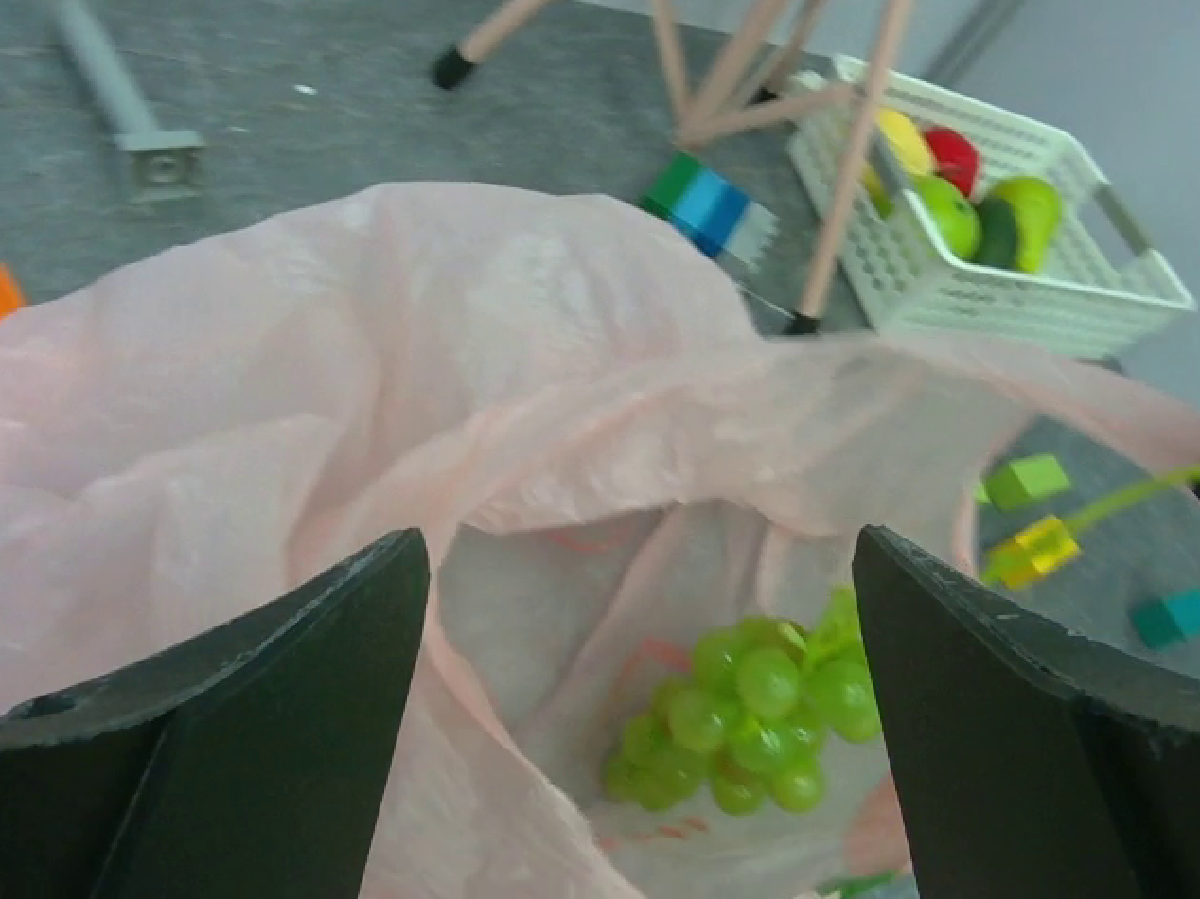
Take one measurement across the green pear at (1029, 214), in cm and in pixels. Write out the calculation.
Real size ≈ 6.6 cm
Edge pixels: (1014, 177), (1046, 252)
Size in pixels = √((1046 - 1014)² + (252 - 177)²) = 82 px
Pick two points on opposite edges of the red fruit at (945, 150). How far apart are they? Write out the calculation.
Real size ≈ 5.5 cm
Edge pixels: (926, 131), (976, 180)
Size in pixels = √((976 - 926)² + (180 - 131)²) = 70 px
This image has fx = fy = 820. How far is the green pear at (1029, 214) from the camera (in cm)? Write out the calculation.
Distance = focal length · real size / size in pixels = 820 · 6.6 / 82 = 66.0 cm
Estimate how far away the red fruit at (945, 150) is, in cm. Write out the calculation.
Distance = focal length · real size / size in pixels = 820 · 5.5 / 70 = 64.4 cm
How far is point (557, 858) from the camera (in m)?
0.201
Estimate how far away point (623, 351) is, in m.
0.296
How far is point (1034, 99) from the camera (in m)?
0.800
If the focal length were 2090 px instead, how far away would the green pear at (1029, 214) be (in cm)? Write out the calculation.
Distance = focal length · real size / size in pixels = 2090 · 6.6 / 82 = 168.2 cm
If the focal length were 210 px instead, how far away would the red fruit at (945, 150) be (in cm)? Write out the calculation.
Distance = focal length · real size / size in pixels = 210 · 5.5 / 70 = 16.5 cm
